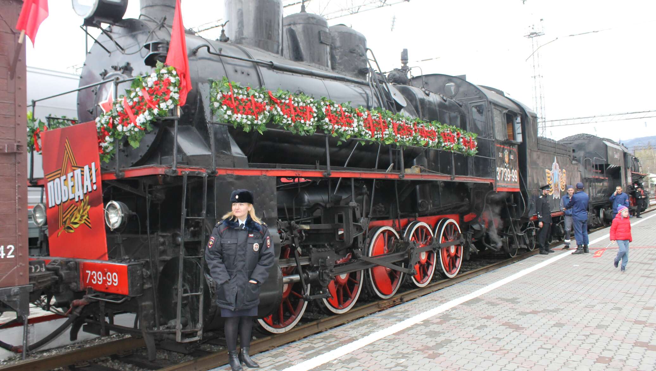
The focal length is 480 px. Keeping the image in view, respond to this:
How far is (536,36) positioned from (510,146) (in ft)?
111

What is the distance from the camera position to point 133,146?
4.01 m

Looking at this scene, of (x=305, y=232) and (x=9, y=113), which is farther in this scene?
(x=305, y=232)

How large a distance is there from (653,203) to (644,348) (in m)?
39.0

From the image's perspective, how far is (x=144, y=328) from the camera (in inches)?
153

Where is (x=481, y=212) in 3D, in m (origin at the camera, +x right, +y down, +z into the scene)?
(2.78, 0.48, 8.59)

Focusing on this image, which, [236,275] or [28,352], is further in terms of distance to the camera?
[28,352]

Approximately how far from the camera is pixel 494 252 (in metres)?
11.2

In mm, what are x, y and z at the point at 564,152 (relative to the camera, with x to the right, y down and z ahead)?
(6393, -881, 12844)

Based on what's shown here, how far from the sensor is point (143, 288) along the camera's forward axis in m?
3.83

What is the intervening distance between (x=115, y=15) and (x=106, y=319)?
316 cm

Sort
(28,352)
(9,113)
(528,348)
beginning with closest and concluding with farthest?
(9,113) < (528,348) < (28,352)

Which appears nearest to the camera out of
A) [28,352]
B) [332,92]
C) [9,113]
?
[9,113]

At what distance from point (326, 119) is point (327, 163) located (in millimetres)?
549

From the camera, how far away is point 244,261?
3598 millimetres

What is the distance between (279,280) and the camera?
4230mm

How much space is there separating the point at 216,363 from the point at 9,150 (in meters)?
2.29

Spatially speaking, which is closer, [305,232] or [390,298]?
[305,232]

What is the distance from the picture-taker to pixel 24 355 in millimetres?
4312

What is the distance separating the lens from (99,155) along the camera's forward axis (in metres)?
4.21

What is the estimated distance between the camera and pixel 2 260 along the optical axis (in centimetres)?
333

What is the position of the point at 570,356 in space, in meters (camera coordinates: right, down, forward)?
(1.94, 1.37, 3.79)

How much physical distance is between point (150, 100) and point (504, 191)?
284 inches
